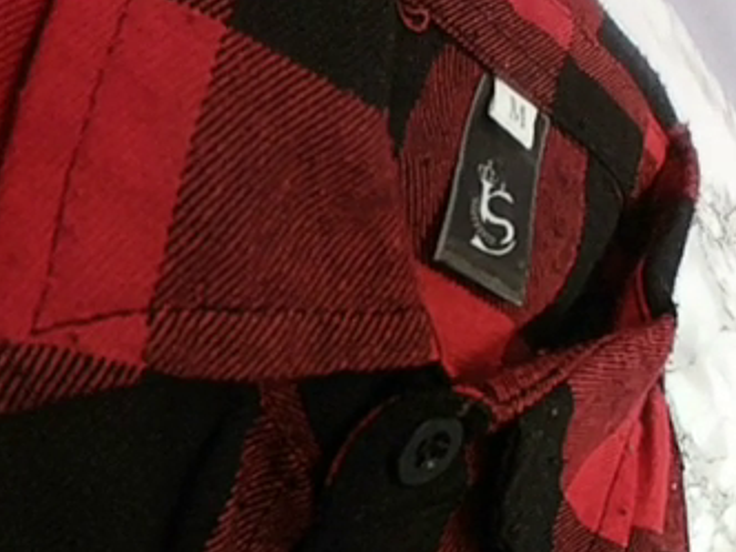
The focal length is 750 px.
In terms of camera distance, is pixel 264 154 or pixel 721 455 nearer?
pixel 264 154

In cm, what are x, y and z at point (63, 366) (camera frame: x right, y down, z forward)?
(-3.1, 0.9, 7.2)

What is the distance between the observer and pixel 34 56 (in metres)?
0.07

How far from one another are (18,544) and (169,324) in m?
0.03

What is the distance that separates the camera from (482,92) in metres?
0.12

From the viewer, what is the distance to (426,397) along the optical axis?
0.10 m

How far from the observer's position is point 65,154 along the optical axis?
7.1 centimetres

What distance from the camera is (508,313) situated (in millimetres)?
120

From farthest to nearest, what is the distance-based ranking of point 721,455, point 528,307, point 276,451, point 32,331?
1. point 721,455
2. point 528,307
3. point 276,451
4. point 32,331

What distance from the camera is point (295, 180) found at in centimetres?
8.8

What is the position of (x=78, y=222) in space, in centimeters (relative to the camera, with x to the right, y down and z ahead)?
(-2.9, -0.6, 7.2)

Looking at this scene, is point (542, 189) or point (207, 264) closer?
point (207, 264)

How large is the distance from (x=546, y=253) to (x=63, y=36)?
0.284 feet

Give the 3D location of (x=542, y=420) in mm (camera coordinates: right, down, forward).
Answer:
(28, 23, 115)

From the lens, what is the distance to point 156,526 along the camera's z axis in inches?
3.30

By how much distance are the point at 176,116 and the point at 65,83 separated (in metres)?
0.01

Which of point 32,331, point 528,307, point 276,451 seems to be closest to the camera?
point 32,331

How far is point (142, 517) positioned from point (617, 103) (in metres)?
0.12

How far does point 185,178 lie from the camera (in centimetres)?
8.0

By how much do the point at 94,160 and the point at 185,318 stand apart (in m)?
0.02

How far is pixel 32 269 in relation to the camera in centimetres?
6.9
